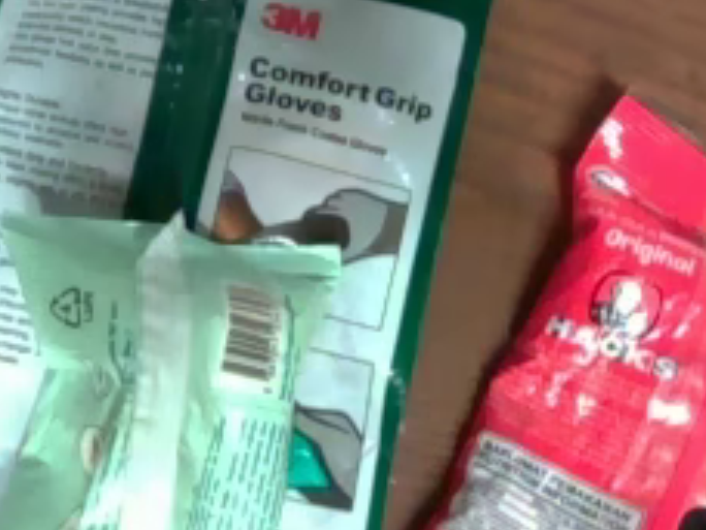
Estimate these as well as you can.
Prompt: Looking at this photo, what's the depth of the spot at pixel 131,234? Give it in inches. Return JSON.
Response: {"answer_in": 9.4}

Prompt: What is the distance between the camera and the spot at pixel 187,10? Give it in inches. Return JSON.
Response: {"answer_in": 10.6}

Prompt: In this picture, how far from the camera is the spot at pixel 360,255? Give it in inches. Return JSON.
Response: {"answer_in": 10.6}

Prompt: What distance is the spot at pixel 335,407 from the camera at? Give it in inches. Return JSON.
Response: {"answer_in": 10.4}

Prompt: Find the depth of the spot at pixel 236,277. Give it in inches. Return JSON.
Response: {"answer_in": 9.6}

